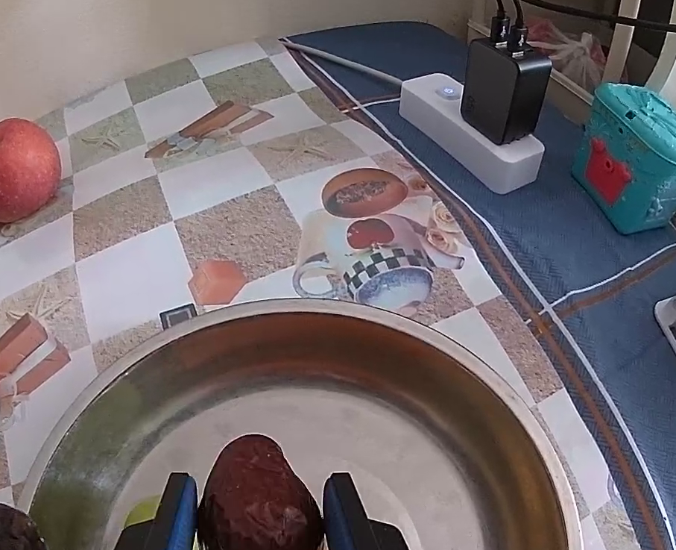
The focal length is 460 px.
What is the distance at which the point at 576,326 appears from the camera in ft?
0.713

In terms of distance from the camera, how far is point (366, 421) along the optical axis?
191 mm

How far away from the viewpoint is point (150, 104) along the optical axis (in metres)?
0.355

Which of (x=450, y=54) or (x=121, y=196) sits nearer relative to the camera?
(x=121, y=196)

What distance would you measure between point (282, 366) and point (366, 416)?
4.3 cm

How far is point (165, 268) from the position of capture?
238 mm

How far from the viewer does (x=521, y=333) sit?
0.722ft

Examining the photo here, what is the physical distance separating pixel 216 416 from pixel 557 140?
1.090ft

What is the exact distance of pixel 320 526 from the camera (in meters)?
0.102

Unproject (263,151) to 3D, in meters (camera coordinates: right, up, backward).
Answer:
(-0.047, 0.084, -0.297)

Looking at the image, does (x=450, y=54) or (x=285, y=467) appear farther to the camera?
(x=450, y=54)

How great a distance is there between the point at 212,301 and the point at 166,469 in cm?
8.9

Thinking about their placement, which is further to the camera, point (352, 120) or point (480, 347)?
point (352, 120)

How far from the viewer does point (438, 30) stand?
1.537ft

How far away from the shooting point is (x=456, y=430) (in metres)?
0.182

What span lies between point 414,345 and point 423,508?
0.223ft

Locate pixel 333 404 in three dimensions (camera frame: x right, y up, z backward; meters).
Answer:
(-0.001, -0.057, -0.195)
